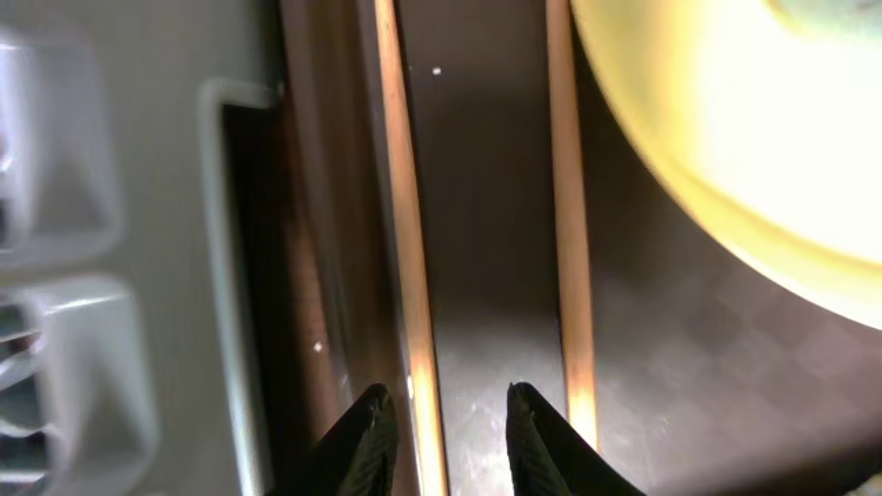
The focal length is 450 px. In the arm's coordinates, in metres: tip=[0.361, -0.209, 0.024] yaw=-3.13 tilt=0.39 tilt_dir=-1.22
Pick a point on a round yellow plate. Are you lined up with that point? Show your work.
Round yellow plate: at (717, 124)
Where the gripper would land: (454, 363)
Offset right in the picture: about 0.059 m
Offset up in the picture: about 0.061 m
Picture right, in the arm's axes = (cos(yaw), sin(yaw)) = (cos(-3.13), sin(-3.13)) = (-1.000, -0.012)
Picture up, in the arm's axes = (-sin(yaw), cos(yaw)) = (0.012, -1.000)
Move = offset right * picture right + offset up * picture up = 0.059 * (-1.000, -0.012) + 0.061 * (0.012, -1.000) = (-0.058, -0.062) m
Target = tip + move = (0.361, -0.209) + (-0.058, -0.062) = (0.303, -0.271) m
Length of the move = sqrt((-0.058)^2 + (-0.062)^2) = 0.085 m
Lined up (within 0.02 m)? 0.085 >= 0.02, so no
